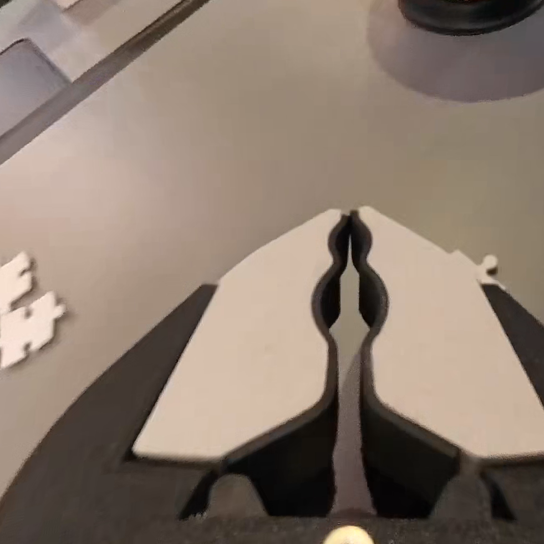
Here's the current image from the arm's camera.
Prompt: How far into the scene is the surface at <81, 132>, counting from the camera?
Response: Around 30.1 centimetres.

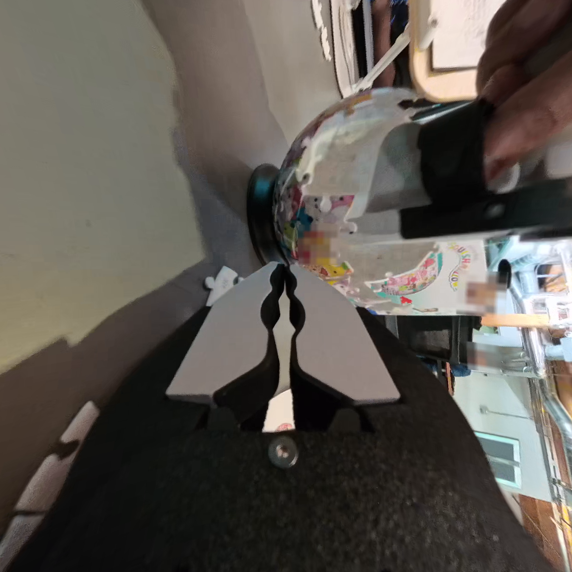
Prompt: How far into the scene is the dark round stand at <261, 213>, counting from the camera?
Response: Around 15.7 centimetres.

